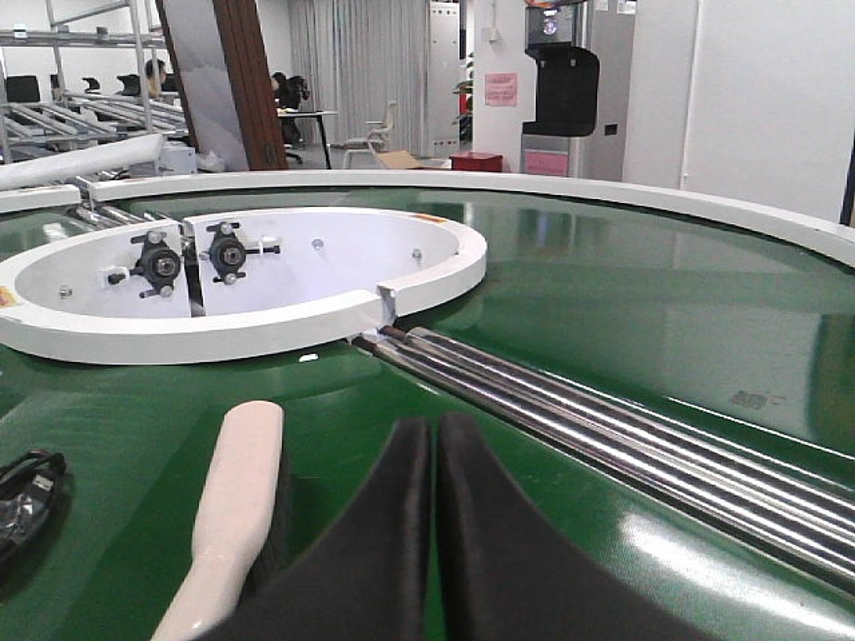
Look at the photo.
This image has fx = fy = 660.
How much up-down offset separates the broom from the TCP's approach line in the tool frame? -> According to the wrist camera, the broom sits relative to the claw's center line at 5.5 inches down.
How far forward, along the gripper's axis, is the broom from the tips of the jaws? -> Moving straight along its axis, the tool tip reaches the level of the broom after 6.5 inches.
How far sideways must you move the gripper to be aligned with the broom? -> For the fingers to line up with the broom, the hand should shift 3.7 inches to the left.
